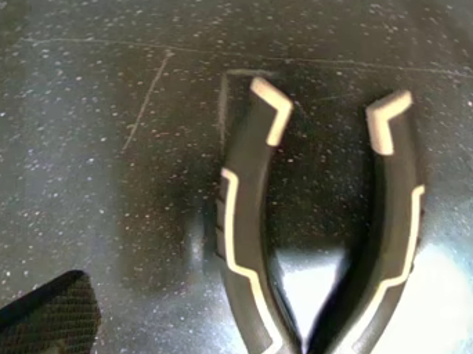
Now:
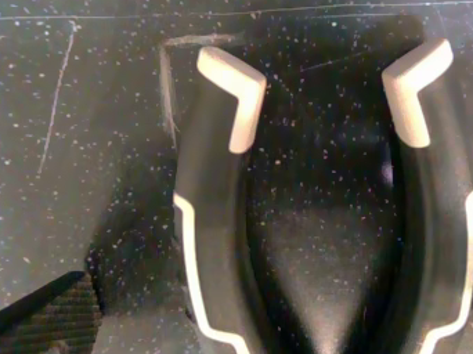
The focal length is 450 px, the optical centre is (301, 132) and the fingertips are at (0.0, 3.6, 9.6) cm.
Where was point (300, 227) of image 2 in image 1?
[300, 208]
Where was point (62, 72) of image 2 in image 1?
[154, 82]
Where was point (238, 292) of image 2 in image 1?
[258, 242]
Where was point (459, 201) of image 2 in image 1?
[408, 192]
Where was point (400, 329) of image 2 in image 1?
[363, 280]
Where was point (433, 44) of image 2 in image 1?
[400, 93]
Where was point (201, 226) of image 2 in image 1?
[241, 191]
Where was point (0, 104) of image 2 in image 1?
[107, 98]
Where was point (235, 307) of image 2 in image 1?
[255, 251]
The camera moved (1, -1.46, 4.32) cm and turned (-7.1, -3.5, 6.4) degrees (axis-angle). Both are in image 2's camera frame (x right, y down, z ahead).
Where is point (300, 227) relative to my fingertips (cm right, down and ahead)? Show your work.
Same point in image 1: (300, 208)
Lens distortion: small
With the camera's turn undone = (300, 208) rotated by (7.1, 3.5, -6.4) degrees = (333, 150)
Parallax in y = 150 - 227 = -77 px
Pixels from centre = 150 - 132 = 18 px
Depth = (focal length * move down - pixels from centre * move ahead) / parallax = (450 * (-1.46) - 18 * 4.32) / (-77) = (-657 - 77.76) / (-77) = -734.76 / (-77) = 9.5 cm
Right of the camera = (x - centre x) * depth / focal length = (300 - 301) * 9.5 / 450 = 0.0 cm
Down from the camera = (y - centre y) * depth / focal length = (227 - 132) * 9.5 / 450 = 2.0 cm
From the fingertips = (right, down, depth) - fingertips = (0.0, 2.0, 9.5) - (0.0, 3.6, 9.6) = (0.0, -1.6, -0.1) cm
Is that point where the fingertips would close? maybe
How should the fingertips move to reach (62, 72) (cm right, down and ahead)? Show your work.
Same point in image 1: (154, 82)
Lens distortion: small
With the camera's turn undone = (154, 82) rotated by (7.1, 3.5, -6.4) degrees = (174, 41)
Parallax in x = 174 - 62 = 112 px
Pixels from centre = 174 - 301 = -127 px
Depth = (focal length * move right - pixels from centre * move ahead) / parallax = (450 * 1 - (-127) * 4.32) / 112 = (450 - (-548.64)) / 112 = 998.64 / 112 = 8.9 cm
Right of the camera = (x - centre x) * depth / focal length = (62 - 301) * 8.9 / 450 = -4.7 cm
Down from the camera = (y - centre y) * depth / focal length = (72 - 132) * 8.9 / 450 = -1.2 cm
From the fingertips = (right, down, depth) - fingertips = (-4.7, -1.2, 8.9) - (0.0, 3.6, 9.6) = (-4.7, -4.8, -0.7) cm
Is that point where the fingertips would close? no
